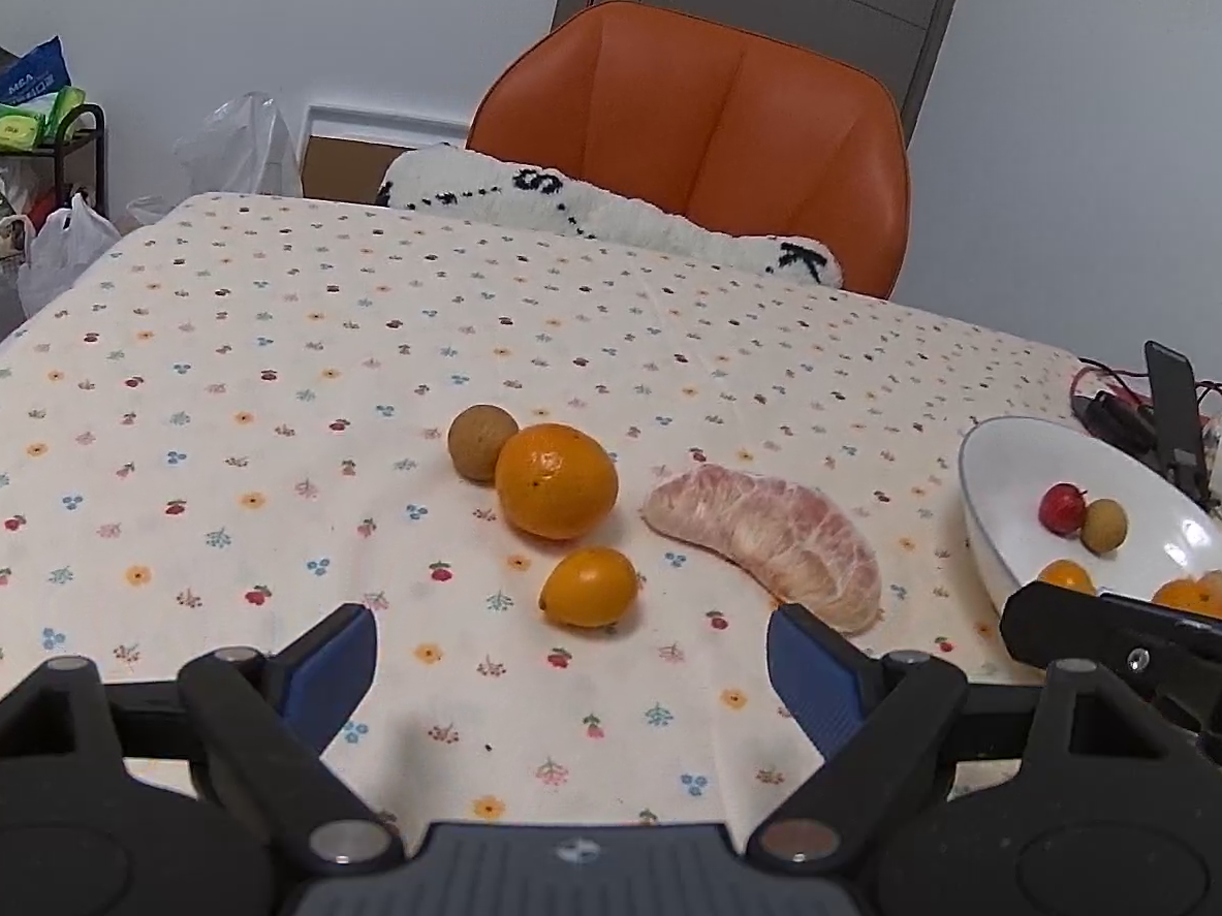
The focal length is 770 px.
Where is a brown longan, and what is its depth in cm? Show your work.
Position in the image: (483, 442)
Endpoints: (461, 476), (495, 406)
Span in pixels = sqrt((495 - 461)^2 + (476 - 406)^2) = 78 px
Actual span: about 2.7 cm
Depth = focal length * actual span / span in pixels = 770 * 2.7 / 78 = 26.7 cm
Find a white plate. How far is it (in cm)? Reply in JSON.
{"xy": [996, 468], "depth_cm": 31.1}
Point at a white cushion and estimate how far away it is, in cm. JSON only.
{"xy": [615, 218], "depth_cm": 74.0}
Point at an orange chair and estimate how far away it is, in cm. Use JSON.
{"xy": [691, 140], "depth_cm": 80.9}
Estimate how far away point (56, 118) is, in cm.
127.8
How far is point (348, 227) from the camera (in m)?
0.436
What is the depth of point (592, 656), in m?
0.217
